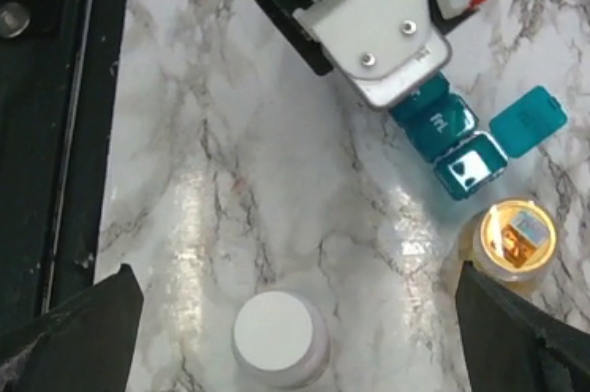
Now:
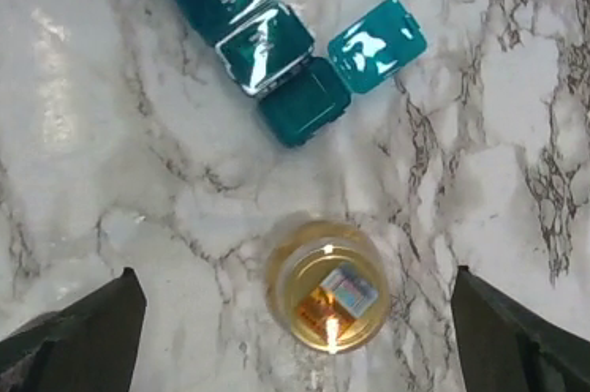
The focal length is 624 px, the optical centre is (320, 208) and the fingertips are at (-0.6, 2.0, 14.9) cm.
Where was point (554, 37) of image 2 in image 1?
out of view
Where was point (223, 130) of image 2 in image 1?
[413, 181]
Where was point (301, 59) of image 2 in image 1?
[468, 134]
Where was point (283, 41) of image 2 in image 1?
[454, 122]
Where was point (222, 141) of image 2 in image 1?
[412, 188]
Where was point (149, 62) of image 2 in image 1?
[360, 136]
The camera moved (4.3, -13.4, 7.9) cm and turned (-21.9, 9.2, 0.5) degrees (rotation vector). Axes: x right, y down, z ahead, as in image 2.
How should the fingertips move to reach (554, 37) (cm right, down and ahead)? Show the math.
Same point in image 1: out of view, so can't triangulate
Depth: about 31.5 cm
Right of the camera: about 11.9 cm
Down from the camera: about -8.8 cm
Offset = (right, down, depth) - fingertips = (11.9, -8.8, 31.5) - (-0.6, 2.0, 14.9) = (12.5, -10.8, 16.6) cm
Between the fingers? no
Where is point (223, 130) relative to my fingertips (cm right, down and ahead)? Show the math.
Same point in image 1: (413, 181)
Lens distortion: small
Without the rotation = (413, 181) rotated by (21.9, -9.2, -0.5) degrees = (314, -74)
Disparity in y = -74 - 130 = -204 px
Pixels from centre = -74 - 208 = -282 px
Depth = (focal length * move down - pixels from centre * move ahead) / disparity = (624 * (-13.4) - (-282) * 7.9) / (-204) = (-8361.6 - (-2227.8)) / (-204) = -6133.8 / (-204) = 30.1 cm
Right of the camera = (x - centre x) * depth / focal length = (223 - 320) * 30.1 / 624 = -4.7 cm
Down from the camera = (y - centre y) * depth / focal length = (130 - 208) * 30.1 / 624 = -3.8 cm
Offset = (right, down, depth) - fingertips = (-4.7, -3.8, 30.1) - (-0.6, 2.0, 14.9) = (-4.1, -5.8, 15.2) cm
Between the fingers? no
